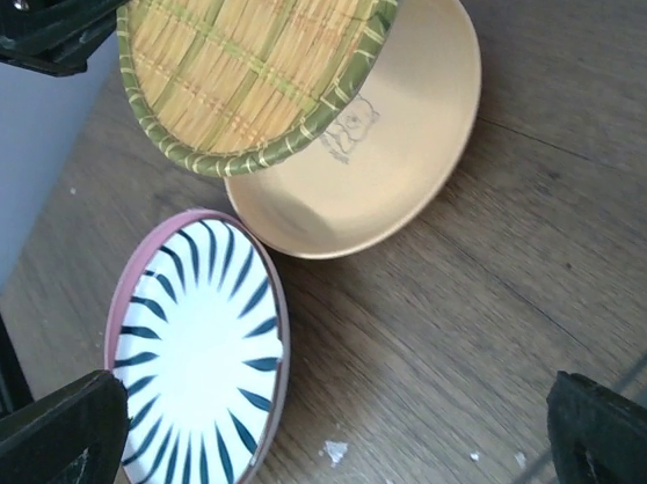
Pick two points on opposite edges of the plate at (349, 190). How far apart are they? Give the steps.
Physical size ≈ 17.7 cm
Edge pixels: (277, 248), (472, 27)
Apparent size = √((472 − 277)² + (248 − 27)²) = 295 px
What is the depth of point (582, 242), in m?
0.23
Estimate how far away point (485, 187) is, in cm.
26.0
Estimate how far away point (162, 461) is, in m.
0.32
